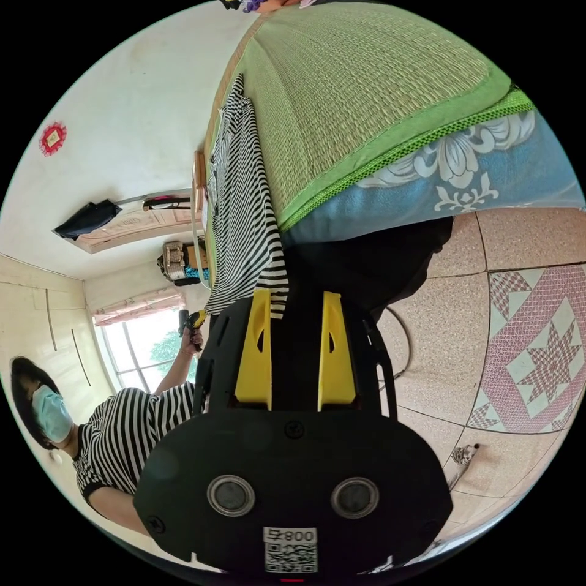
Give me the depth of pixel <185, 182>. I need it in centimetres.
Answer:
Approximately 126.0 centimetres
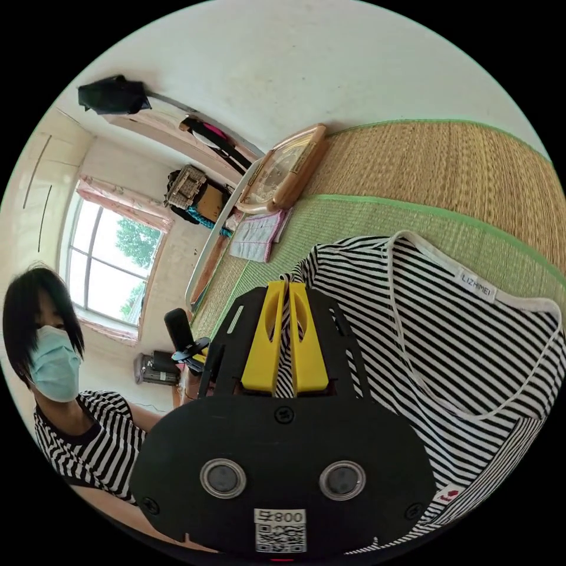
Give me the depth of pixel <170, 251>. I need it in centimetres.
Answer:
Approximately 263.7 centimetres
